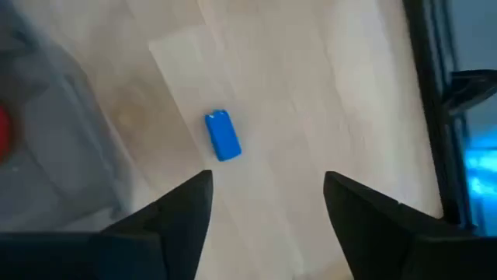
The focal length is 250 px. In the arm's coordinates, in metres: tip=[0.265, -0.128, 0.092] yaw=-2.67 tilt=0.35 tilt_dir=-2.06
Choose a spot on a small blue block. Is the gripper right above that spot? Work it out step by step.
Small blue block: pixel (222, 135)
Going straight down, the gripper lands at: (226, 144)
Gap right in the picture ≈ -0.004 m
Gap up in the picture ≈ 0.006 m
Picture right, in the arm's axes = (cos(yaw), sin(yaw)) = (cos(-2.67), sin(-2.67)) = (-0.891, -0.454)
Picture up, in the arm's axes = (-sin(yaw), cos(yaw)) = (0.454, -0.891)
Move = gap right × picture right + gap up × picture up = -0.004 × (-0.891, -0.454) + 0.006 × (0.454, -0.891) = (0.006, -0.004) m
New position = tip + move = (0.265, -0.128) + (0.006, -0.004) = (0.271, -0.132) m
Distance to move = √(0.006² + (-0.004)²) = 0.007 m
Lined up (within 0.02 m)? 0.007 < 0.02, so yes
